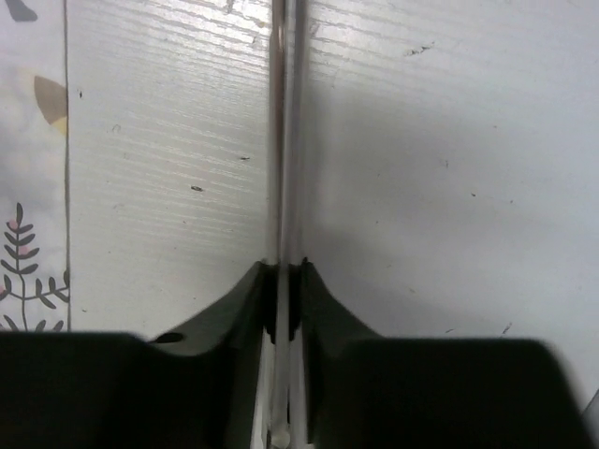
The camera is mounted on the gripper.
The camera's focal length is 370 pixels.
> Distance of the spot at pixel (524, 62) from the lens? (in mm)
Approx. 120 millimeters.
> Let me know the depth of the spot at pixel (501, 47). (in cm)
Approx. 11.9 centimeters.
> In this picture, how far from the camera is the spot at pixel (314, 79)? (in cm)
Approx. 12.4 centimeters.
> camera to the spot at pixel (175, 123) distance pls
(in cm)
Approx. 13.0 centimeters.
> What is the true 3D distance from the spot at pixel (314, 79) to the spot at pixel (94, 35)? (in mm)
Approx. 75 millimeters.
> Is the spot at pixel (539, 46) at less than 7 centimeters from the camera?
No.
